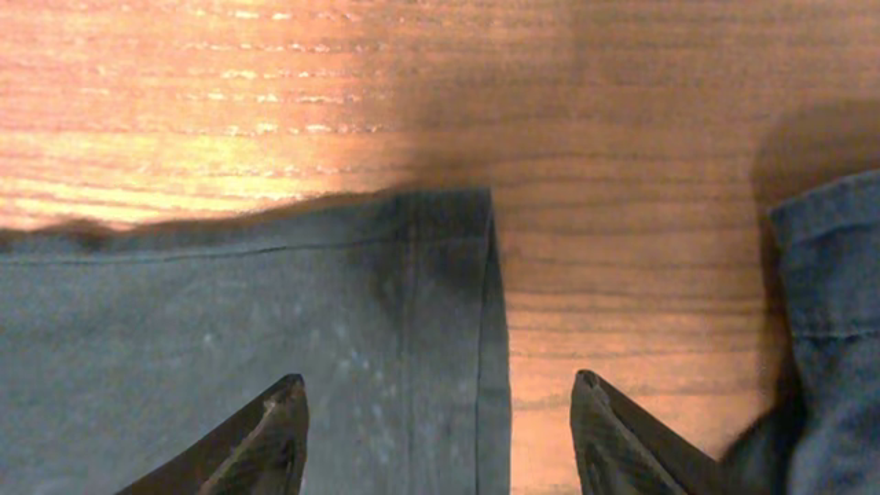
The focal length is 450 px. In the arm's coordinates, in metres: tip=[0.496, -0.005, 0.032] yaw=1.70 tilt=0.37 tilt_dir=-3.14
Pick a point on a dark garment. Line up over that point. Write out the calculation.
Dark garment: at (160, 322)
Where the gripper would land: (429, 353)
Gap right in the picture ≈ -0.079 m
Gap up in the picture ≈ 0.009 m
Picture right, in the arm's axes = (cos(yaw), sin(yaw)) = (cos(1.70), sin(1.70)) = (-0.129, 0.992)
Picture up, in the arm's axes = (-sin(yaw), cos(yaw)) = (-0.992, -0.129)
Move = gap right · picture right + gap up · picture up = -0.079 · (-0.129, 0.992) + 0.009 · (-0.992, -0.129) = (0.001, -0.080) m
New position = tip + move = (0.496, -0.005) + (0.001, -0.080) = (0.497, -0.085) m
Distance to move = √(0.001² + (-0.080)²) = 0.080 m
Lined up before the move (within 0.02 m)? 0.080 ≥ 0.02, so no
